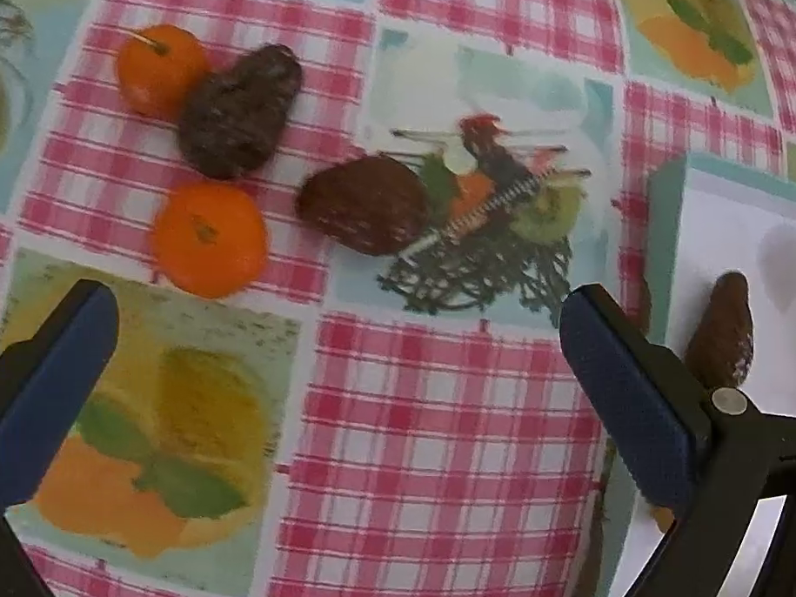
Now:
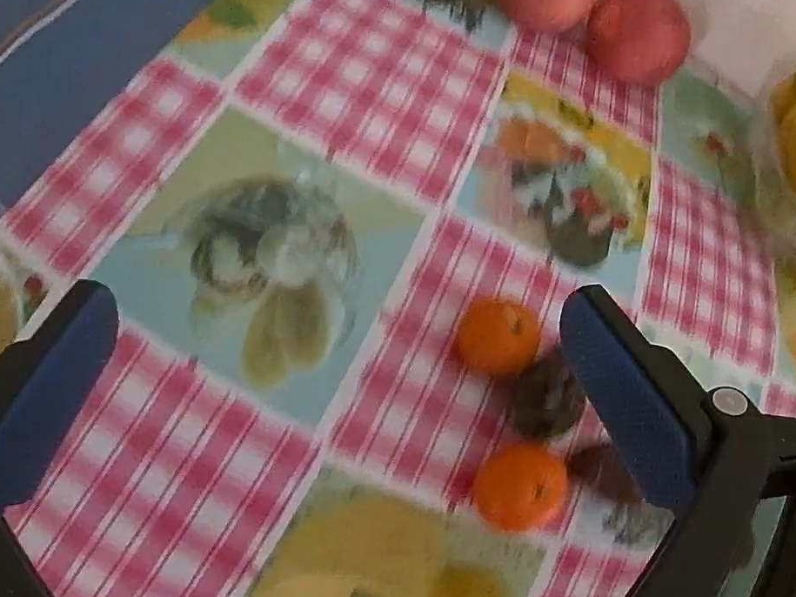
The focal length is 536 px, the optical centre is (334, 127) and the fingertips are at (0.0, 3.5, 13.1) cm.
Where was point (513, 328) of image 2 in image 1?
[155, 48]
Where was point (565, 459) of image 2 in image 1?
[293, 197]
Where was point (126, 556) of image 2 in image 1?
out of view
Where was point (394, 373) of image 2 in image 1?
[74, 140]
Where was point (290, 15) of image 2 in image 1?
out of view
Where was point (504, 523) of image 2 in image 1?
[200, 285]
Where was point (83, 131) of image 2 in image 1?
out of view
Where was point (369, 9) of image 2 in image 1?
out of view
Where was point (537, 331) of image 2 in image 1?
[204, 51]
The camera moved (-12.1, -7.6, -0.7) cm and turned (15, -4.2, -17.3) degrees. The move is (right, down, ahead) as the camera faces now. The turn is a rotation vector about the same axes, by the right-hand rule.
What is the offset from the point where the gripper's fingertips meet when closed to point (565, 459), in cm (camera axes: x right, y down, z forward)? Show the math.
Same point in image 1: (293, 197)
Lens distortion: too large to triangulate
Estimated depth ≈ 19.4 cm
Right of the camera ≈ 10.5 cm
Down from the camera ≈ 15.1 cm
Offset = (right, down, depth) - fingertips = (10.5, 15.1, 19.4) - (0.0, 3.5, 13.1) = (10.5, 11.6, 6.3) cm
Between the fingers? no
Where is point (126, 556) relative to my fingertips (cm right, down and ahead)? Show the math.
Same point in image 1: out of view, so can't triangulate
Estimated depth ≈ 14.3 cm
Right of the camera ≈ -7.9 cm
Down from the camera ≈ 16.2 cm
Offset = (right, down, depth) - fingertips = (-7.9, 16.2, 14.3) - (0.0, 3.5, 13.1) = (-7.9, 12.7, 1.2) cm
Between the fingers? no
